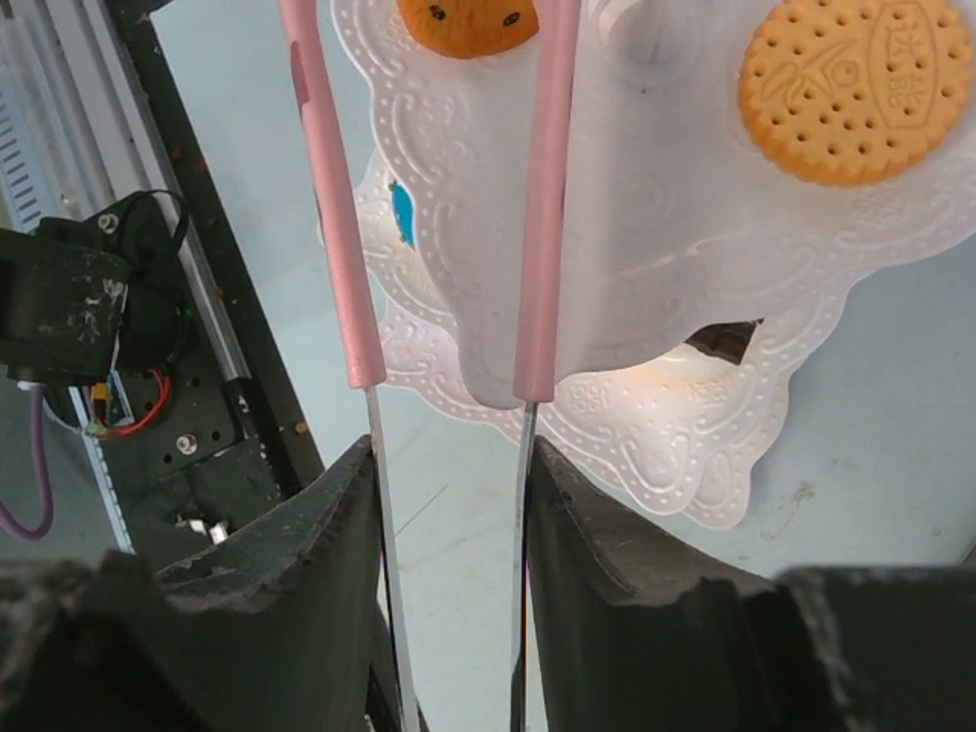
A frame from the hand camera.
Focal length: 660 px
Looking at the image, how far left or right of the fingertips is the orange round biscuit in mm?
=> 90 mm right
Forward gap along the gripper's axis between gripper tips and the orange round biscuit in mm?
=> Approx. 58 mm
